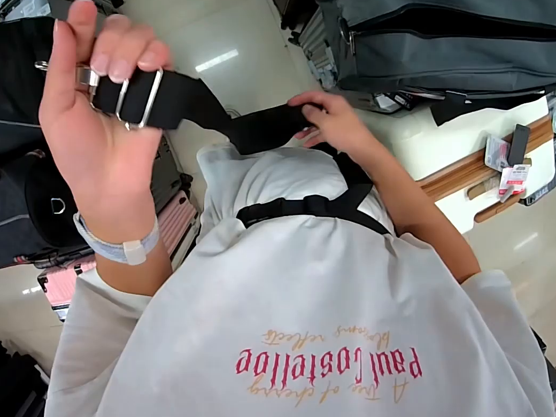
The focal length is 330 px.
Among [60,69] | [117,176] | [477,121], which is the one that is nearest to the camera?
[60,69]

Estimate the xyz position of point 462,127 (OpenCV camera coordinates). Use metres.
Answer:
(0.386, -0.155, 0.589)

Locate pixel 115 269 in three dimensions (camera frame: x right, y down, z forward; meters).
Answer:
(-0.151, 0.062, 0.282)

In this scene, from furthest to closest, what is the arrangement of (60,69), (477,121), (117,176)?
(477,121) → (117,176) → (60,69)

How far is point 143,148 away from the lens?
7.71 inches

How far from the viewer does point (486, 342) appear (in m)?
0.211

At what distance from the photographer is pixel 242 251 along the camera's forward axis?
0.935 ft

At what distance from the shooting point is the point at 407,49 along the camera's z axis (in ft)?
1.225

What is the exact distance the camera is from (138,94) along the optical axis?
0.584 feet

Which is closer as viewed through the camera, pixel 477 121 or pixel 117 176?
pixel 117 176

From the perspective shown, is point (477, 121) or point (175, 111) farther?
point (477, 121)

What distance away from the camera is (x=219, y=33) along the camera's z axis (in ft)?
3.804

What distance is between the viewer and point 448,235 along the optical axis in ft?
1.240

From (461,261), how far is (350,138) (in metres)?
0.214

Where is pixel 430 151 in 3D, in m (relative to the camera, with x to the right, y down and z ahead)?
(0.305, -0.105, 0.600)

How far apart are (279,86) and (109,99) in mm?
1162

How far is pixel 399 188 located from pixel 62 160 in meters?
0.378

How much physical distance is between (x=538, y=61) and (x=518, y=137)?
24.9 cm

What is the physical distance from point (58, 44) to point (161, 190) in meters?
1.021

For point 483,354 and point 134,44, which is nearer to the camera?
point 134,44

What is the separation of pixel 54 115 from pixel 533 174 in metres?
0.905

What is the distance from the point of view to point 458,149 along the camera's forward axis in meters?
0.599

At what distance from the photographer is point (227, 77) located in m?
1.232
